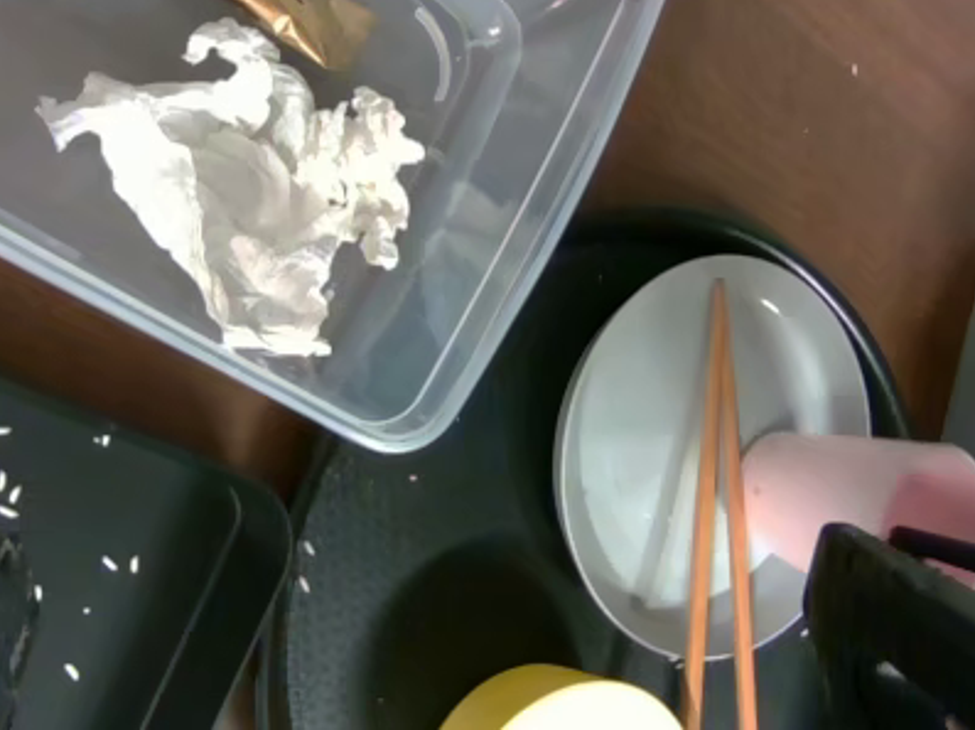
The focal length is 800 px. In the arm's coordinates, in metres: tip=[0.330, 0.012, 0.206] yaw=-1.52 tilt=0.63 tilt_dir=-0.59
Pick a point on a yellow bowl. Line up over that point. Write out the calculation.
Yellow bowl: at (580, 694)
Going straight down, the gripper lands at: (190, 400)
Gap right in the picture ≈ 0.140 m
Gap up in the picture ≈ -0.112 m
Picture right, in the arm's axes = (cos(yaw), sin(yaw)) = (cos(-1.52), sin(-1.52)) = (0.051, -0.999)
Picture up, in the arm's axes = (-sin(yaw), cos(yaw)) = (0.999, 0.051)
Move = gap right × picture right + gap up × picture up = 0.140 × (0.051, -0.999) + (-0.112) × (0.999, 0.051) = (-0.105, -0.146) m
Goal = tip + move = (0.330, 0.012) + (-0.105, -0.146) = (0.225, -0.134) m
Length of the move = √((-0.105)² + (-0.146)²) = 0.180 m
Lined up before moving (within 0.02 m)? 0.180 ≥ 0.02, so no
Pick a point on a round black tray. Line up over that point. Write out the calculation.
Round black tray: at (433, 598)
Going straight down, the gripper lands at: (190, 400)
Gap right in the picture ≈ 0.100 m
Gap up in the picture ≈ -0.085 m
Picture right, in the arm's axes = (cos(yaw), sin(yaw)) = (cos(-1.52), sin(-1.52)) = (0.051, -0.999)
Picture up, in the arm's axes = (-sin(yaw), cos(yaw)) = (0.999, 0.051)
Move = gap right × picture right + gap up × picture up = 0.100 × (0.051, -0.999) + (-0.085) × (0.999, 0.051) = (-0.080, -0.104) m
Goal = tip + move = (0.330, 0.012) + (-0.080, -0.104) = (0.250, -0.092) m
Length of the move = √((-0.080)² + (-0.104)²) = 0.131 m
Lined up before moving (within 0.02 m)? 0.131 ≥ 0.02, so no
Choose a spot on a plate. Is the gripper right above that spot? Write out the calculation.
Plate: at (629, 423)
Going straight down, the gripper lands at: (190, 400)
Gap right in the picture ≈ 0.196 m
Gap up in the picture ≈ -0.017 m
Picture right, in the arm's axes = (cos(yaw), sin(yaw)) = (cos(-1.52), sin(-1.52)) = (0.051, -0.999)
Picture up, in the arm's axes = (-sin(yaw), cos(yaw)) = (0.999, 0.051)
Move = gap right × picture right + gap up × picture up = 0.196 × (0.051, -0.999) + (-0.017) × (0.999, 0.051) = (-0.007, -0.197) m
Goal = tip + move = (0.330, 0.012) + (-0.007, -0.197) = (0.323, -0.185) m
Length of the move = √((-0.007)² + (-0.197)²) = 0.197 m
Lined up (within 0.02 m)? 0.197 ≥ 0.02, so no
